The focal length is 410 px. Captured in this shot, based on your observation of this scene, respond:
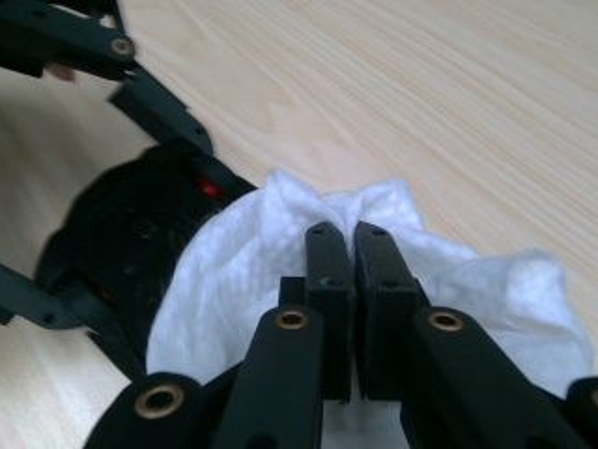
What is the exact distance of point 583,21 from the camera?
271mm

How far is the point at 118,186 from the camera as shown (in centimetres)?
13.8

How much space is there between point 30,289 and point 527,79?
0.261 m

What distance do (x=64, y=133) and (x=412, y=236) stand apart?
177mm

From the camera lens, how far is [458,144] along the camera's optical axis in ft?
0.659

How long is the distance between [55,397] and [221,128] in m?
0.131

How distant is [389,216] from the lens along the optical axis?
0.095 metres

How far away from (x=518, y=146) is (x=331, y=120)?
95 mm

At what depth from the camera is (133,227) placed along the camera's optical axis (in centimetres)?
13.1

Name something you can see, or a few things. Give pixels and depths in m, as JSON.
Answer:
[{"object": "white wipe", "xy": [227, 281], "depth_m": 0.094}]

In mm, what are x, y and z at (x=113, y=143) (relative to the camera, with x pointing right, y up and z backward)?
(-88, 38, -192)

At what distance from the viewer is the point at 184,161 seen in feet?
0.469

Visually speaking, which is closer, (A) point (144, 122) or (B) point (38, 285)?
(B) point (38, 285)

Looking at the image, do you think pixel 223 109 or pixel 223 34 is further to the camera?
pixel 223 34

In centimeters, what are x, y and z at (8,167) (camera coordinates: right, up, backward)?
(-12.9, 2.5, -18.1)

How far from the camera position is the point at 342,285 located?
71 millimetres

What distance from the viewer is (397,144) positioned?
0.653 feet

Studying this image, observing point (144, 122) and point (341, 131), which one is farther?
point (341, 131)
